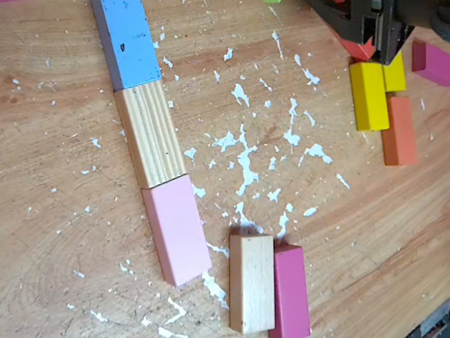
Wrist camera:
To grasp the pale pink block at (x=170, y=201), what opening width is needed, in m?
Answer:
Something like 0.032 meters.
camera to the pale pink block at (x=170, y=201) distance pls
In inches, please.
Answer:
It's roughly 11.1 inches from the lens.
